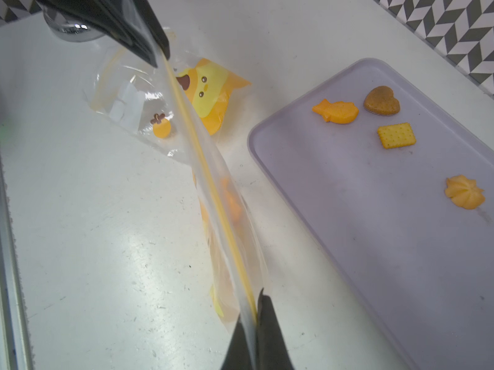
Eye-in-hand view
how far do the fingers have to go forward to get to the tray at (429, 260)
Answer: 13.4 centimeters.
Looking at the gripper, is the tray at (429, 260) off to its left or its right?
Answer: Right.
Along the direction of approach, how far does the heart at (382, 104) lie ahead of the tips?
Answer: 28.6 centimeters.
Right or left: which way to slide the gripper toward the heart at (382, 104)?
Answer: Right.
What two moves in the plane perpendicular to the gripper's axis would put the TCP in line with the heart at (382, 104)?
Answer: Right 21.7 centimeters, then up 5.5 centimeters.
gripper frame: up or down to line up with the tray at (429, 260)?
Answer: Down.
